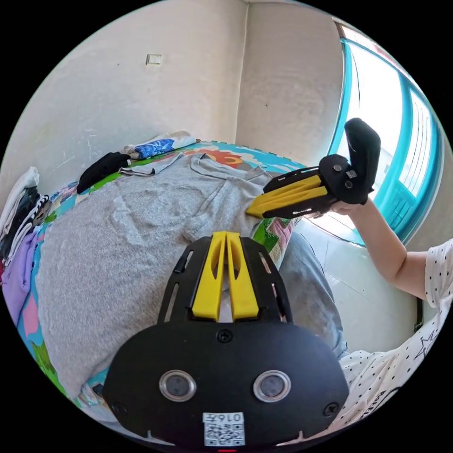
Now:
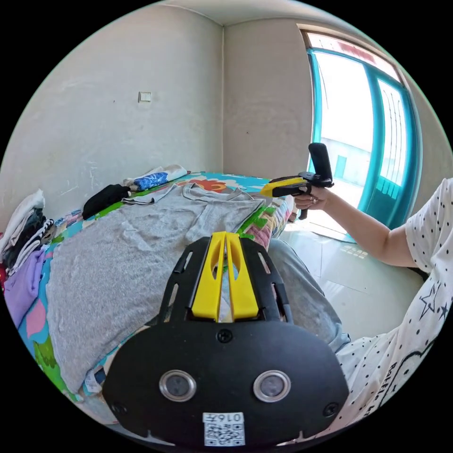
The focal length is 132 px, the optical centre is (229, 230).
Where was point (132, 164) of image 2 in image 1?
[135, 130]
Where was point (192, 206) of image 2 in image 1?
[200, 183]
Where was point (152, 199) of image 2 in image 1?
[153, 170]
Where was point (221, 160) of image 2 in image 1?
[234, 131]
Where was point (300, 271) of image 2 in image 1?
[317, 274]
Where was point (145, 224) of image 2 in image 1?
[139, 203]
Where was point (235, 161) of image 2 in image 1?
[250, 134]
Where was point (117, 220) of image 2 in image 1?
[111, 195]
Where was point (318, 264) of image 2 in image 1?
[323, 256]
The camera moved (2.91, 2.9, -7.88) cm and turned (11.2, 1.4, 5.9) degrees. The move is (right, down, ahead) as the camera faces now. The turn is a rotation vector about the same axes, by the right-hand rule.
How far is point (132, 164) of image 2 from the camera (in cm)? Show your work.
In image 1: (135, 130)
Lens distortion: too large to triangulate
Estimated depth ≈ 81.0 cm
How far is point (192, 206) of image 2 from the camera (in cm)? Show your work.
In image 1: (200, 183)
Lens distortion: small
With the camera's turn undone = (200, 183) rotated by (-11.2, -1.4, -5.9) degrees = (195, 213)
Parallax in y = 213 - 206 = 7 px, too small to triangulate
Estimated depth ≈ 42.8 cm
